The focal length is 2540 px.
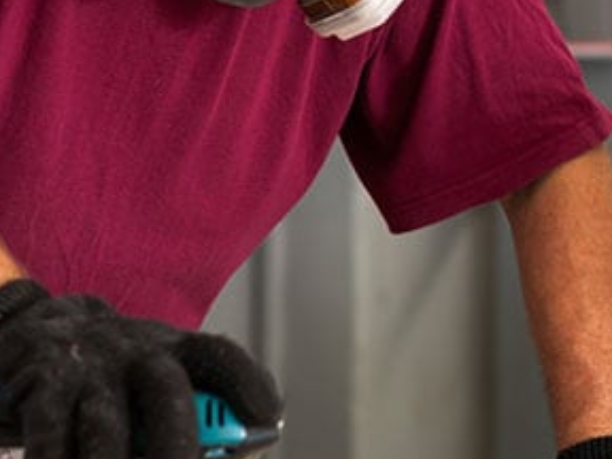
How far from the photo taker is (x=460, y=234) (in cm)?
450

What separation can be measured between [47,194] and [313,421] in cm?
264

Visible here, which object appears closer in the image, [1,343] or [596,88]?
[1,343]

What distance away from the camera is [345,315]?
4428 millimetres

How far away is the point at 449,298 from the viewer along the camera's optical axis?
14.9 feet

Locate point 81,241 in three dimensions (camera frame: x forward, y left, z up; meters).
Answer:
(1.84, 0.16, -0.01)

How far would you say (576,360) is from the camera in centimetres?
196

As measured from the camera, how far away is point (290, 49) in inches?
76.2

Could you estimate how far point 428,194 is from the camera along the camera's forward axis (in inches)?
81.3

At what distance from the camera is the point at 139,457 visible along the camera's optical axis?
1310 millimetres

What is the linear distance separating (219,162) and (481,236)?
2.63 m

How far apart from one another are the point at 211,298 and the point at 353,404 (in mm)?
2547

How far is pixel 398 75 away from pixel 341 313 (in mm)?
2390

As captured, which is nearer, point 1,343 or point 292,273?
point 1,343

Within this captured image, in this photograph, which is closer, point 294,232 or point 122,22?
point 122,22

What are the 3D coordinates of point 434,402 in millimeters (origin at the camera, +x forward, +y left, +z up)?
(4600, -232, -313)

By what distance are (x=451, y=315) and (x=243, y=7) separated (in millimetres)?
2777

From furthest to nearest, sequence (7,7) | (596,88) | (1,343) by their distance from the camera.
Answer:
(596,88), (7,7), (1,343)

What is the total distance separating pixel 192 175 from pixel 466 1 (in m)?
0.29

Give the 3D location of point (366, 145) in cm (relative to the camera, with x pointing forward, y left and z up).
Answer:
(210, -5, 7)

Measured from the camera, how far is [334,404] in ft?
14.6

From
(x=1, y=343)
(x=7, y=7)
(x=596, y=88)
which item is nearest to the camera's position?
(x=1, y=343)

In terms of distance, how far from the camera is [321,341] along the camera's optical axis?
14.5ft
